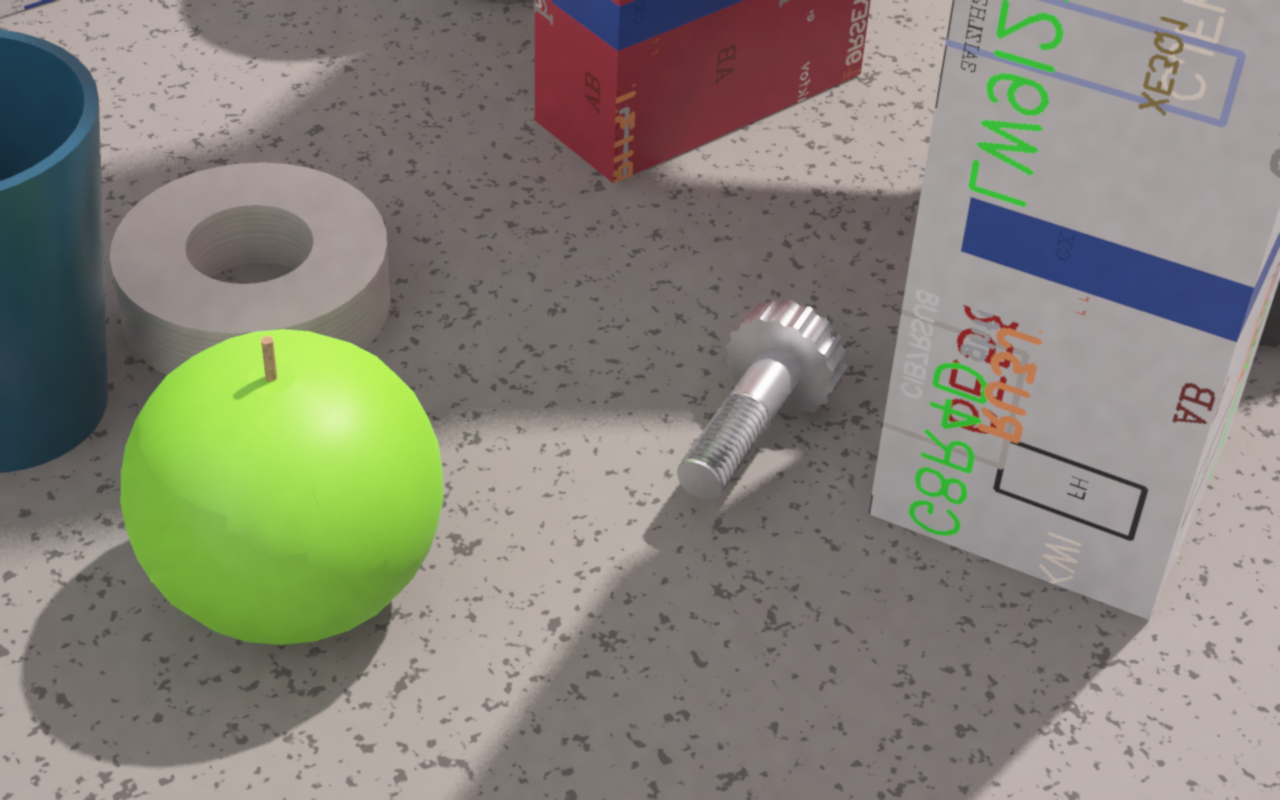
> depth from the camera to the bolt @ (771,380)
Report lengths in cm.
About 48.0 cm
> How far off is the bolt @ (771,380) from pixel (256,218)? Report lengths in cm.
About 14.5 cm
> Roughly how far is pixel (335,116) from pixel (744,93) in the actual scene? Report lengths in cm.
About 11.8 cm
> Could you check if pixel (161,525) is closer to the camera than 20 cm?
No
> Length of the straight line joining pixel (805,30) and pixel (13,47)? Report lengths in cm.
About 22.8 cm
